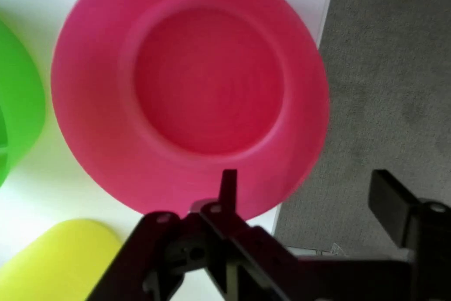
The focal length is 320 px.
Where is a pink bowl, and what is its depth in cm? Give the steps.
Pixel: (209, 83)
Edges: (53, 103), (328, 103)
Span in pixels = 328 - 53 = 275 px
Actual span: about 14.6 cm
Depth = focal length * actual span / span in pixels = 320 * 14.6 / 275 = 17.0 cm
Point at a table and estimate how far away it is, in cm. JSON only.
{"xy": [44, 194], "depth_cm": 21.8}
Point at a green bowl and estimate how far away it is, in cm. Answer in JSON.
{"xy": [16, 100], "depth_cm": 15.7}
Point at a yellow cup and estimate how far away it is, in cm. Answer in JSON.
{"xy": [55, 264], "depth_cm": 18.1}
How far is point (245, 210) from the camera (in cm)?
17.7
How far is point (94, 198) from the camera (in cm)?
21.7
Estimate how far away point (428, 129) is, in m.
0.971
